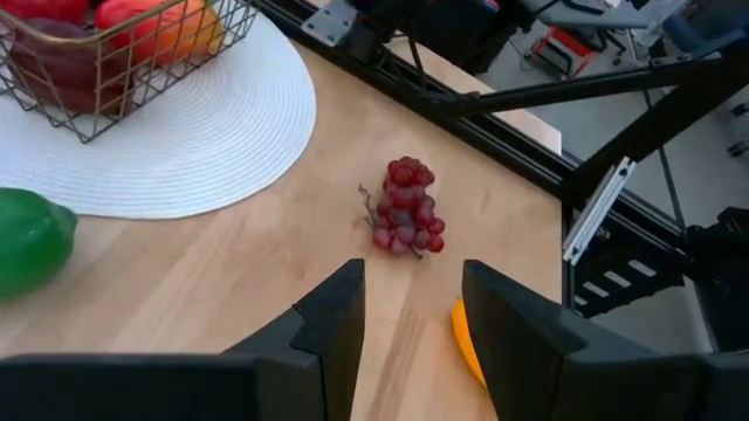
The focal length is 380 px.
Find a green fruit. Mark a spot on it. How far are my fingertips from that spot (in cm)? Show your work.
Where the fingertips would meet: pixel (412, 280), depth ≈ 11.0 cm
Green fruit: pixel (38, 222), depth ≈ 22.6 cm
Forward = object depth − fingertip depth = 22.6 − 11.0 = 11.6 cm
Right of the fingertips ≈ -21.4 cm
Down from the fingertips ≈ -1.4 cm
Straight-line distance = √(forward² + right² + down²) = √(11.6² + (-21.4)² + (-1.4)²) = 24.4 cm
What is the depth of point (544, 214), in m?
0.522
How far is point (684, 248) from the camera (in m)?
0.579
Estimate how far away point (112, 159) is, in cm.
31.8
